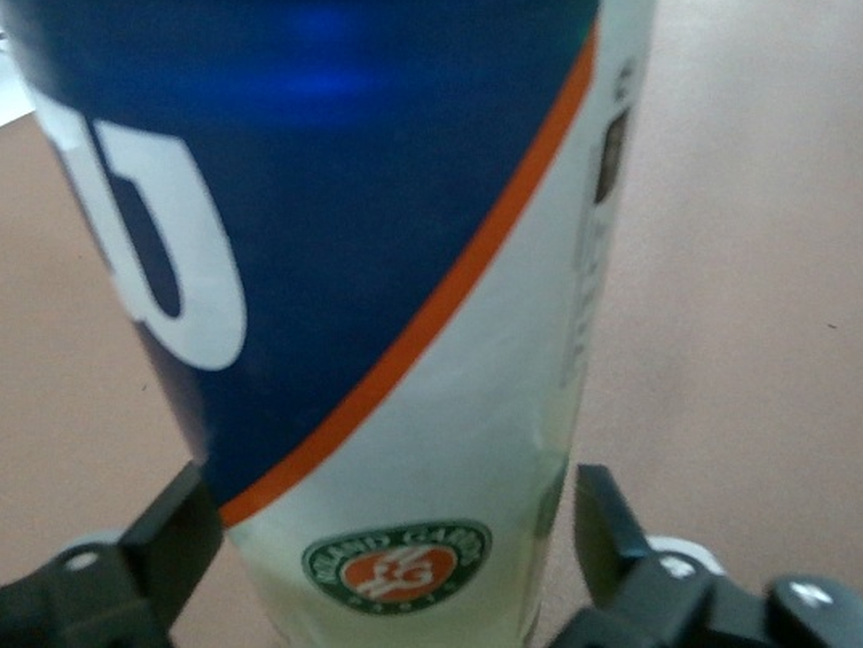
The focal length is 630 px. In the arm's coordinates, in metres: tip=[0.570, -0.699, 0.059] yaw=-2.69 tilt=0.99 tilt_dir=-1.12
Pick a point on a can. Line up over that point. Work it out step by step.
Can: at (402, 278)
Going straight down, the gripper lands at: (412, 611)
Gap right in the picture ≈ 0.007 m
Gap up in the picture ≈ -0.023 m (measured in the arm's xy plane; from this camera angle, the point appears above the landing spot)
Picture right, in the arm's axes = (cos(yaw), sin(yaw)) = (cos(-2.69), sin(-2.69)) = (-0.900, -0.436)
Picture up, in the arm's axes = (-sin(yaw), cos(yaw)) = (0.436, -0.900)
Move = gap right × picture right + gap up × picture up = 0.007 × (-0.900, -0.436) + (-0.023) × (0.436, -0.900) = (-0.016, 0.018) m
Goal = tip + move = (0.570, -0.699) + (-0.016, 0.018) = (0.554, -0.681) m
Distance to move = √((-0.016)² + 0.018²) = 0.024 m
Lined up before the move (within 0.02 m)? 0.024 ≥ 0.02, so no
